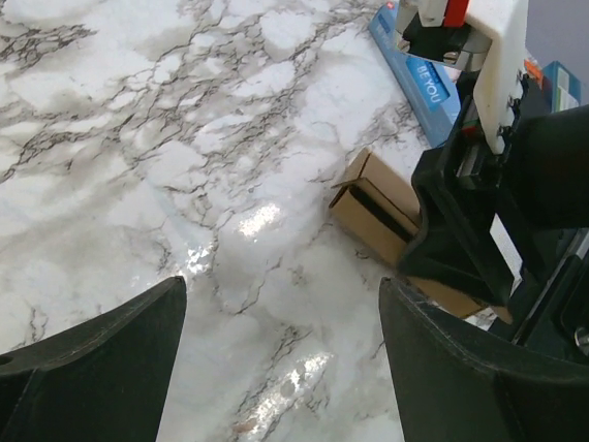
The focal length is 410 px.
[request] Quick check: how far is the spot at pixel (55,318) from the spot at pixel (354,370) (inches)? Roughly is fine. Use a full sentence.
[reply] A string stretched from the spot at pixel (55,318) to the spot at pixel (354,370) would measure 8 in.
[request] How far back from the lens is the spot at pixel (55,318) (inches)? Roughly is fine. Use a full sentence.
[reply] The spot at pixel (55,318) is at a depth of 9 in.
[request] From the camera's point of view, which is nearer: the spot at pixel (354,370) or the spot at pixel (249,69)? Use a full sentence.
[reply] Out of the spot at pixel (354,370) and the spot at pixel (249,69), closest to the camera is the spot at pixel (354,370).
